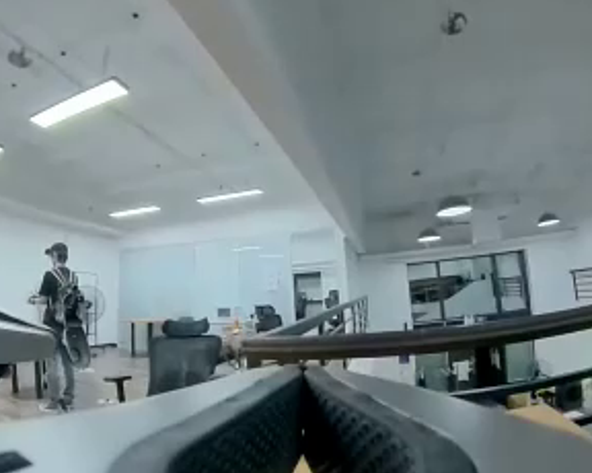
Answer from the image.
the camera and the point at 588,278 less than 10 ft apart?

No.

The point at 329,46 is how far from the camera? A rough figure will do.

About 9 ft.

How much more distant than the point at 410,13 is the point at 276,297? A rough figure will do.

About 10 ft.

Estimate the camera's range to the point at 190,210. A rough figure will do.

About 21 ft.

